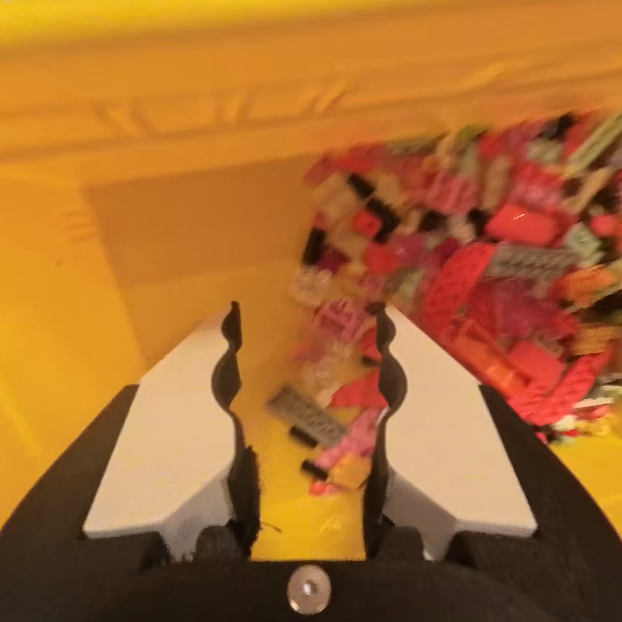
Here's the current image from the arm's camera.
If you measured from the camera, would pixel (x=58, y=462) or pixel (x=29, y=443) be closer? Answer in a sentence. Of pixel (x=58, y=462) and pixel (x=29, y=443), the one in front from the camera's view is pixel (x=58, y=462).
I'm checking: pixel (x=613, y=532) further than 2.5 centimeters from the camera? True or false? true
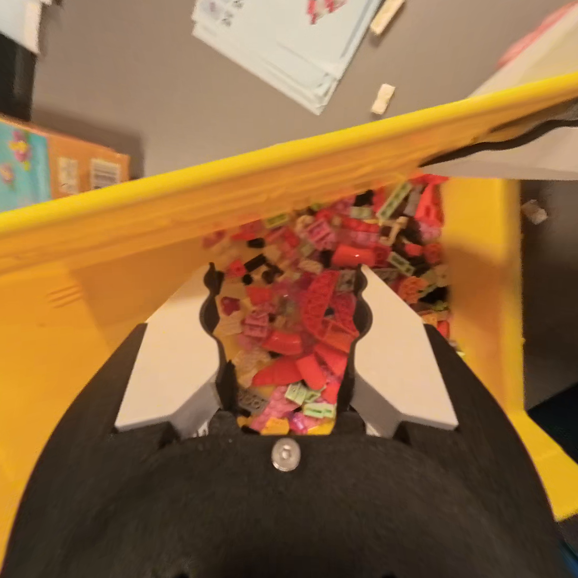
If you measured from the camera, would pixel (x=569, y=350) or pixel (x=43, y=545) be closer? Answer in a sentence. Of pixel (x=569, y=350) and pixel (x=43, y=545), the one in front from the camera's view is pixel (x=43, y=545).
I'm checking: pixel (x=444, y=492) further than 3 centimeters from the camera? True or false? true
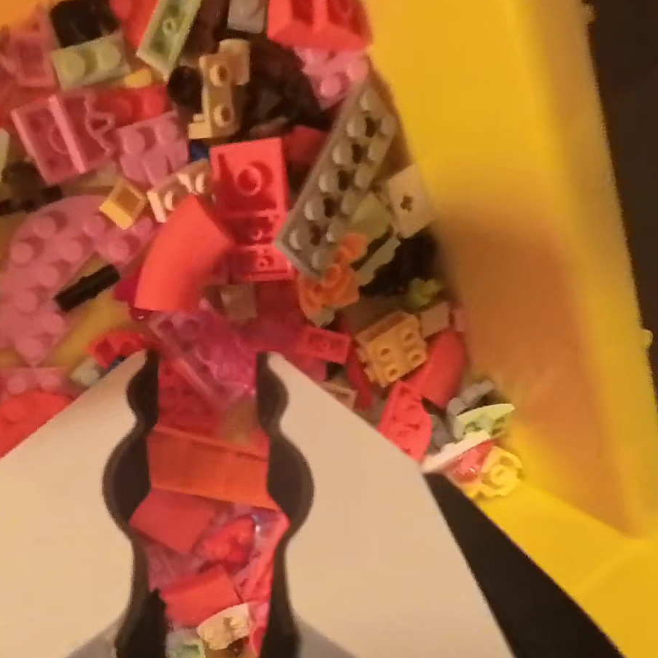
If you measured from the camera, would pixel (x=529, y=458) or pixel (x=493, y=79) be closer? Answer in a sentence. Of pixel (x=529, y=458) and pixel (x=493, y=79), the one in front from the camera's view is pixel (x=493, y=79).
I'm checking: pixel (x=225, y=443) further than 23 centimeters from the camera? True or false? false
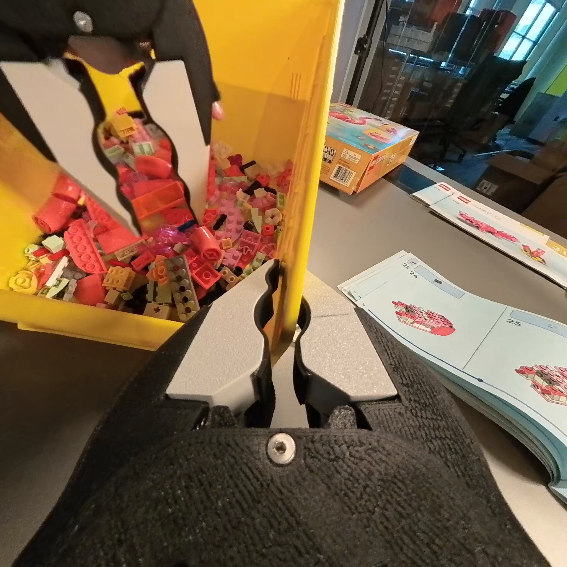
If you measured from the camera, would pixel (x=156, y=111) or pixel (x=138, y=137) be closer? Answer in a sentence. Of pixel (x=156, y=111) and pixel (x=138, y=137), the one in front from the camera's view is pixel (x=156, y=111).
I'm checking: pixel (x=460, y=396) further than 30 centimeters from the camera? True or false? false
